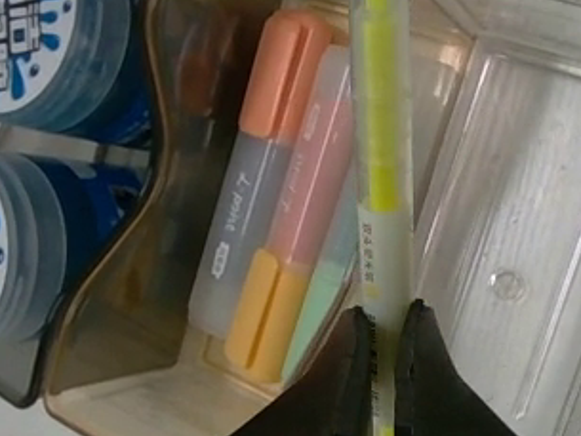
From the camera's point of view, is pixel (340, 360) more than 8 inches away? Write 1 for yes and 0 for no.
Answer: 0
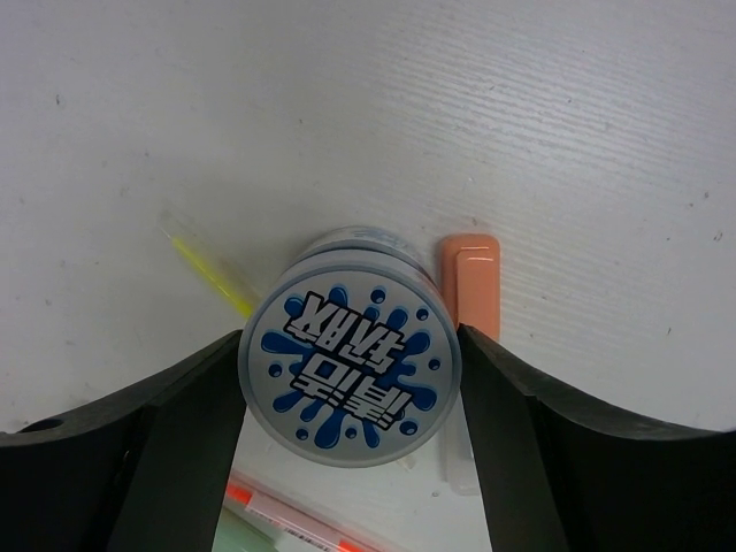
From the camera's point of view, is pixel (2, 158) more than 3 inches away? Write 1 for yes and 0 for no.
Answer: 1
